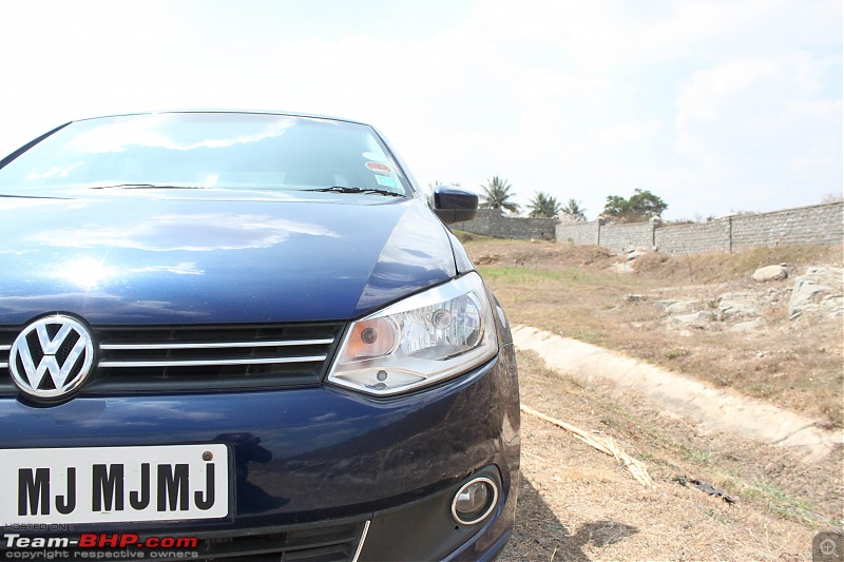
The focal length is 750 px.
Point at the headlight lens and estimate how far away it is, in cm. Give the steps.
Position in the image: (419, 340)
Opposite edges: (328, 380), (491, 308)
Span in the image = √((491 − 328)² + (380 − 308)²) = 178 px
Real span ≈ 42.3 cm
Depth = focal length × real span / span in the image = 750 × 42.3 / 178 = 178.2 cm
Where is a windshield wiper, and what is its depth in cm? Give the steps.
Position in the image: (145, 187)
Opposite edges: (91, 188), (203, 188)
Span in the image = 203 − 91 = 112 px
Real span ≈ 37.7 cm
Depth = focal length × real span / span in the image = 750 × 37.7 / 112 = 252.5 cm
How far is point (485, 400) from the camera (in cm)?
182.9
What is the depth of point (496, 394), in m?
1.86
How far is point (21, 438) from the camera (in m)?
1.56
